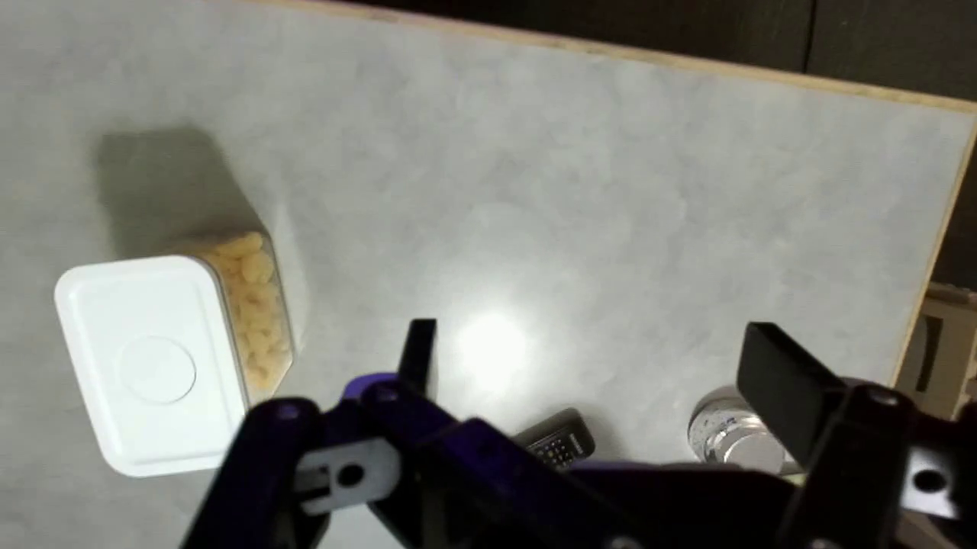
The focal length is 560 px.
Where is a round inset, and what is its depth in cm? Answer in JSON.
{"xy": [156, 369], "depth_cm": 38.6}
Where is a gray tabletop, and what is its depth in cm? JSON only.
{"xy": [573, 183], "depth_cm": 53.4}
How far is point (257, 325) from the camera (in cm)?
47.2
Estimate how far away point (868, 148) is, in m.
0.527
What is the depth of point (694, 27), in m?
1.135
